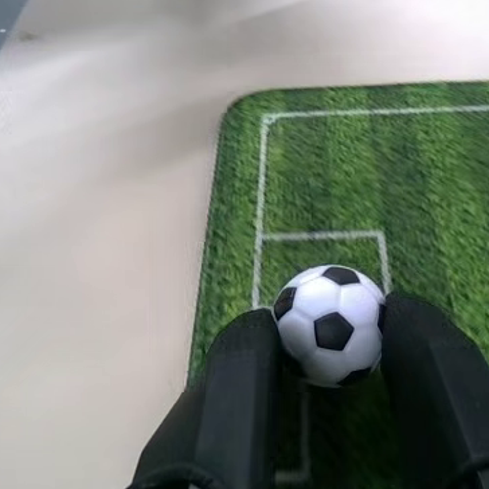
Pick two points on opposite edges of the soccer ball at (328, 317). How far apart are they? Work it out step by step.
Physical size: about 2.1 cm
Edges: (328, 265), (328, 386)
Size in pixels = 386 - 265 = 121 px
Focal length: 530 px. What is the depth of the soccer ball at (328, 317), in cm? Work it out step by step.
Distance = focal length * physical size / size in pixels = 530 * 2.1 / 121 = 9.2 cm
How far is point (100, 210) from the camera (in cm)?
14.5
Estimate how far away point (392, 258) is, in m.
0.13
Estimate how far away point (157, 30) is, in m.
0.20
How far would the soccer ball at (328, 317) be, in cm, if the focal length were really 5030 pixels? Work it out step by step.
Distance = focal length * physical size / size in pixels = 5030 * 2.1 / 121 = 87.3 cm
